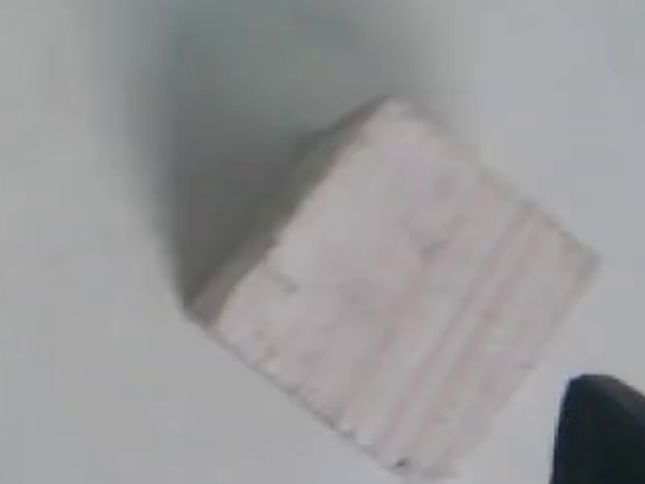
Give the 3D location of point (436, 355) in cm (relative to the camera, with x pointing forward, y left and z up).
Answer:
(16.4, -1.8, -1.8)

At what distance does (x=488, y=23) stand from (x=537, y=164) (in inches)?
1.24

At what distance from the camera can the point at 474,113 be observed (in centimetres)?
21.4

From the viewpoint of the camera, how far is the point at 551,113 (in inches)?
8.52

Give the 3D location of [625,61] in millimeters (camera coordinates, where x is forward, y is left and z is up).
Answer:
(219, -64, 39)

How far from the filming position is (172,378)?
0.663 ft

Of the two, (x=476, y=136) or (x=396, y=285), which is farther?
(x=476, y=136)

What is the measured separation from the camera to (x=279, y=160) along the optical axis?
0.207m

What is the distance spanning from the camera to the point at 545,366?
0.711 ft

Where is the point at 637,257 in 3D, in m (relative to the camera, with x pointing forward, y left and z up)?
(0.219, -0.066, -0.003)

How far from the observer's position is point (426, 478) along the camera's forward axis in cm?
16.4

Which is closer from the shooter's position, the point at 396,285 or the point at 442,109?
the point at 396,285

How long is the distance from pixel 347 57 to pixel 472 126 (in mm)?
30

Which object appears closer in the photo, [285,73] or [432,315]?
[432,315]

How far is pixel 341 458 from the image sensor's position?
0.209 meters

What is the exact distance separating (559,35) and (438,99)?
30 mm

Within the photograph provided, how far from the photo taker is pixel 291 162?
20.7 centimetres

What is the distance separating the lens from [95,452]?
19.9cm

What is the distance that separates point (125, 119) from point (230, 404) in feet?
0.203

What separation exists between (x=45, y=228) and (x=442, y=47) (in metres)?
0.091

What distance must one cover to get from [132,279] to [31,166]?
0.101 ft
